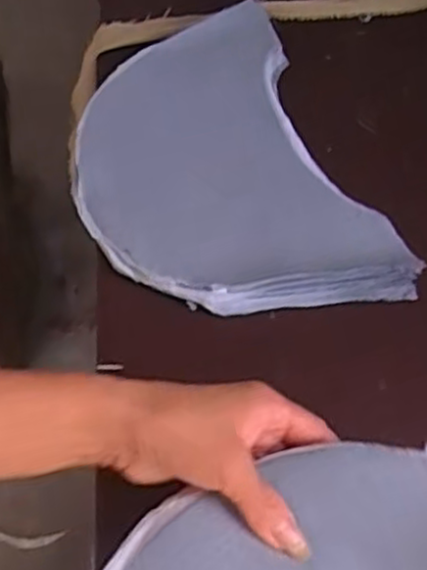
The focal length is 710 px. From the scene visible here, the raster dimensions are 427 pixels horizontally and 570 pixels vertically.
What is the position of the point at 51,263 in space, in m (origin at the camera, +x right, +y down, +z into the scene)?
(-0.315, -0.045, 1.418)

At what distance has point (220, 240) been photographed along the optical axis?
1.686 ft

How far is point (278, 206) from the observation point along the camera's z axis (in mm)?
533

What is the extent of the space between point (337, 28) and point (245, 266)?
0.294m

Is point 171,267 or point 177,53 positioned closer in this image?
point 171,267

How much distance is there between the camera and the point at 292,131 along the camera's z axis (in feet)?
1.865

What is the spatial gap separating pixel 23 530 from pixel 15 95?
105.4 cm

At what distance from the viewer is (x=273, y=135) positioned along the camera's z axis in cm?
56.0

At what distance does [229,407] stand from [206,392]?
15mm

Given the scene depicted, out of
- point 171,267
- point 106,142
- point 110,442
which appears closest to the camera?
point 110,442

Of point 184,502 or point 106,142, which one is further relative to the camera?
point 106,142

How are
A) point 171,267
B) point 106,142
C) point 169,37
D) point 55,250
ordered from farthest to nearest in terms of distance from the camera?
1. point 55,250
2. point 169,37
3. point 106,142
4. point 171,267

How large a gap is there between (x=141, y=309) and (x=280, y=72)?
257 millimetres

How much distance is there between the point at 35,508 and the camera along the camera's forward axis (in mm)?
1242

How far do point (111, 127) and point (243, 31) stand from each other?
0.521 ft

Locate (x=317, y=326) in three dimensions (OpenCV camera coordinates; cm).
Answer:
(7.4, 2.8, 51.3)

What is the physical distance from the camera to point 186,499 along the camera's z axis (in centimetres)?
39.1

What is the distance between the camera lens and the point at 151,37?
2.040 ft

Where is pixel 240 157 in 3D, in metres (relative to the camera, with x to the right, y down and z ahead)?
(0.021, -0.100, 0.550)

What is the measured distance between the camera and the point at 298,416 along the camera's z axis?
40.5cm

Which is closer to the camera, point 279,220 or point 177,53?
point 279,220

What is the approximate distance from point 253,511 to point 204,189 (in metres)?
0.244

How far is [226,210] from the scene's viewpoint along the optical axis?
1.736ft
